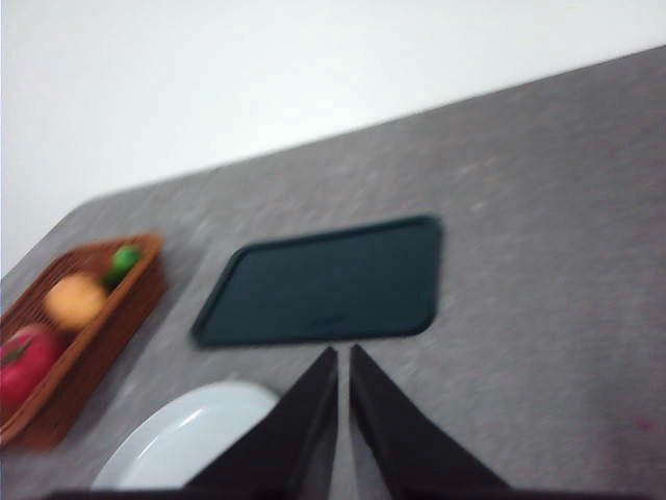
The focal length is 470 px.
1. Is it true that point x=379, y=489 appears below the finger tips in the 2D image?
Yes
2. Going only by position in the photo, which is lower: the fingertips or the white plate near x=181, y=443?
The white plate near x=181, y=443
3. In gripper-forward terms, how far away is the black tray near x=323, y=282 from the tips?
0.339 m
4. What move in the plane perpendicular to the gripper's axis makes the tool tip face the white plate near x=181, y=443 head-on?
Left: 0.135 m, down: 0.225 m
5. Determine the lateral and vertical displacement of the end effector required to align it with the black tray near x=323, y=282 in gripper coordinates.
Left: 0.019 m, down: 0.138 m
